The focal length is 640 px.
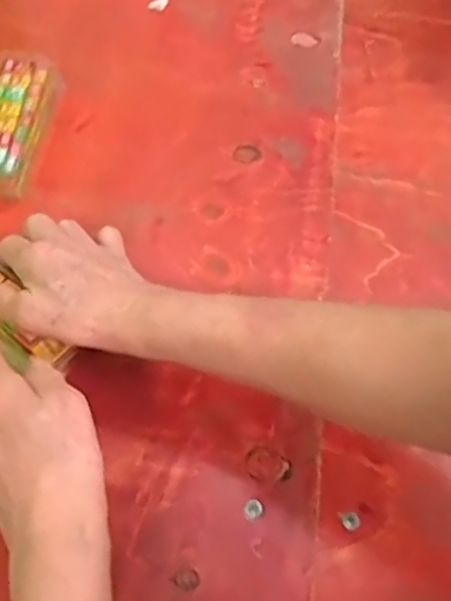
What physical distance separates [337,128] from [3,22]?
336 millimetres

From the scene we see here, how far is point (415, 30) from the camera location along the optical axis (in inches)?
25.32

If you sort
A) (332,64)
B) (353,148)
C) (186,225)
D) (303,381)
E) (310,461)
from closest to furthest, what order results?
(303,381)
(310,461)
(186,225)
(353,148)
(332,64)

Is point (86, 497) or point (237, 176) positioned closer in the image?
point (86, 497)

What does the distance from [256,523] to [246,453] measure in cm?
4.4

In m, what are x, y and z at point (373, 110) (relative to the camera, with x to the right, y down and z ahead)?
(0.132, -0.169, 0.575)

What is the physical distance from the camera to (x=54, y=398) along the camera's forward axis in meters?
0.319

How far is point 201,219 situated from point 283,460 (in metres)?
0.201

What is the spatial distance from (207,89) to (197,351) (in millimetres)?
320

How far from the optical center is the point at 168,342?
0.355 m

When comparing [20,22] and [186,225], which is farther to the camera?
[20,22]

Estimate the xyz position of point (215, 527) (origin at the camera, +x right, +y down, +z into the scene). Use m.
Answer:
(-0.006, 0.134, 0.374)

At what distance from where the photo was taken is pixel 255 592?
355 millimetres

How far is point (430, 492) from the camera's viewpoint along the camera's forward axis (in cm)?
38.9

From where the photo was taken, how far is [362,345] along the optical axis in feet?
1.054

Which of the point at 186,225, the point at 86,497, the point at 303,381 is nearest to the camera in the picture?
the point at 86,497

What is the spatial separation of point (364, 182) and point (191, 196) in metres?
0.145

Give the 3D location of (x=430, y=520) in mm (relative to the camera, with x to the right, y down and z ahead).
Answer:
(123, 132, 381)

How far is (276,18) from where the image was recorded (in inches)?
25.52

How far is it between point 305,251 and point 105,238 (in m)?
0.152

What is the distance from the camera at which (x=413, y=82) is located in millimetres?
604

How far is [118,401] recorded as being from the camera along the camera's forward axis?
417 millimetres

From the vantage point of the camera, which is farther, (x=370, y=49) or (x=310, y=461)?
(x=370, y=49)
